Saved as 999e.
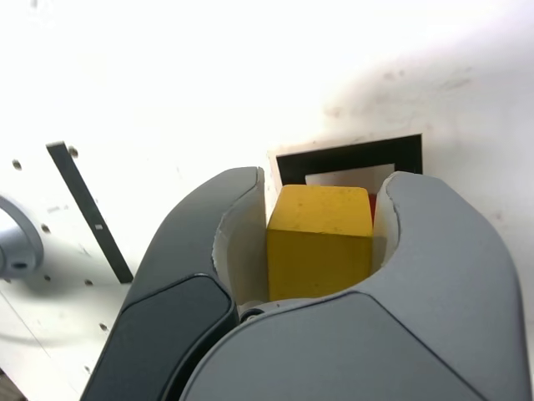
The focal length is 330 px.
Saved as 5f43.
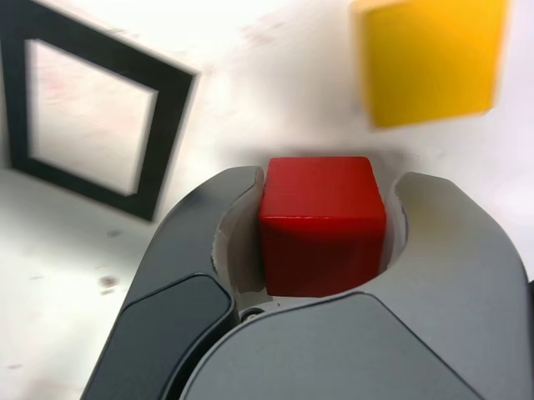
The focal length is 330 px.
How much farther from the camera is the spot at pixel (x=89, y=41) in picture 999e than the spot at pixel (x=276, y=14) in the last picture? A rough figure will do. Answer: 9 cm.
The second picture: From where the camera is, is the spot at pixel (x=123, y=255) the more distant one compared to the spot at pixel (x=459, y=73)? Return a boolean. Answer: True
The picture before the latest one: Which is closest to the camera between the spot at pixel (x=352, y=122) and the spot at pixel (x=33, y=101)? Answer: The spot at pixel (x=352, y=122).
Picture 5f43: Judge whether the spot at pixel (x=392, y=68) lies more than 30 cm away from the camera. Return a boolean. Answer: False
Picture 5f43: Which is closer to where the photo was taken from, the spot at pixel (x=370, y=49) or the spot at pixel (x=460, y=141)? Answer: The spot at pixel (x=370, y=49).
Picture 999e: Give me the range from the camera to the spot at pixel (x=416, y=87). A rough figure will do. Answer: 20 cm.
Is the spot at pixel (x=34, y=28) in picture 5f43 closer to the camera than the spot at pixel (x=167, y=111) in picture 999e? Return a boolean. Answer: True
